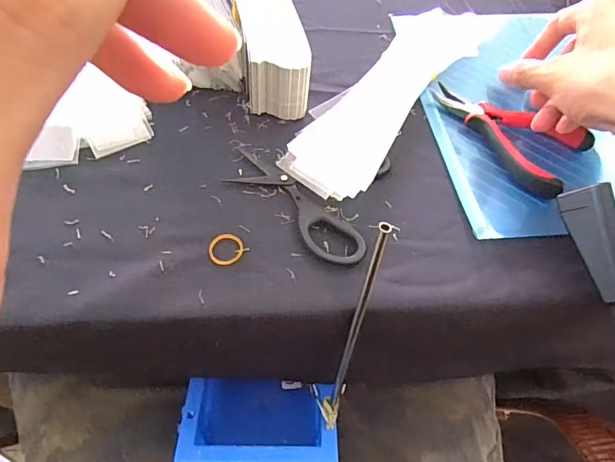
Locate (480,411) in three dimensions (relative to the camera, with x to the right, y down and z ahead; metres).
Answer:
(0.167, 0.175, 0.438)

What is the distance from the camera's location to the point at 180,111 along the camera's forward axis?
0.34 metres

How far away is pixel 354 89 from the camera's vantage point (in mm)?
357

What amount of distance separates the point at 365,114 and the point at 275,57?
81 mm

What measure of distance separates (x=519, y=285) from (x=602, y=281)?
0.143 ft

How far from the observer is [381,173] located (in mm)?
315

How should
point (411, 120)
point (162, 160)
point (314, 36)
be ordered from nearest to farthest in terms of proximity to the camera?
point (162, 160) → point (411, 120) → point (314, 36)

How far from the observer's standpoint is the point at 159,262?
0.901 feet

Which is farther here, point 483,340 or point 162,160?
point 483,340

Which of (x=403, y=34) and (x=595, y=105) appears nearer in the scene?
(x=595, y=105)

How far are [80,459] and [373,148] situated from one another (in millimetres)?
361

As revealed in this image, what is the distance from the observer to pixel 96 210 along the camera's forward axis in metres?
0.29

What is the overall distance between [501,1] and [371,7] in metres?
0.13

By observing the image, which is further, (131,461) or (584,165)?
(131,461)

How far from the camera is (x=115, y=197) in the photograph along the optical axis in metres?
0.30

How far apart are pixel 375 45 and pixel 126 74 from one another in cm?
33.7

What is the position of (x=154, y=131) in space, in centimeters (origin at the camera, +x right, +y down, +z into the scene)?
(-11.1, -7.2, 33.0)

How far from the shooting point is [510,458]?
0.95 m

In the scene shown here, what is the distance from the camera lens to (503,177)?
326 millimetres

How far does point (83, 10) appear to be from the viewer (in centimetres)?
6.1

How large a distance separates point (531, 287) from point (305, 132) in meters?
0.18

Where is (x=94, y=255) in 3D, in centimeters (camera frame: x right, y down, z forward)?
(-13.0, 1.5, 27.6)

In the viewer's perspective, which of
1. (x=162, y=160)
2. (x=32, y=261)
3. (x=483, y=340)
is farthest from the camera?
(x=483, y=340)
